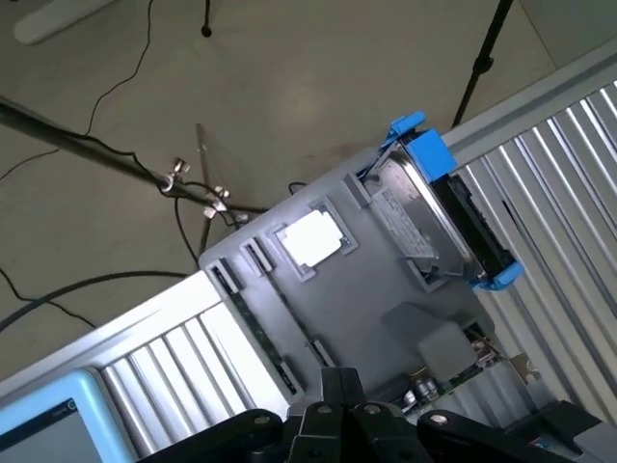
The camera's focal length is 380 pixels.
1. Measure the straight-line distance from the RAM stick at (255, 331) to the point at (360, 263).
~11.7 cm
2. In this picture, how far from the camera is the grey tray at (333, 307)?
~36.5 cm
3. Between the grey tray at (333, 307) and the point at (514, 43), what's the distance?
~135.9 cm
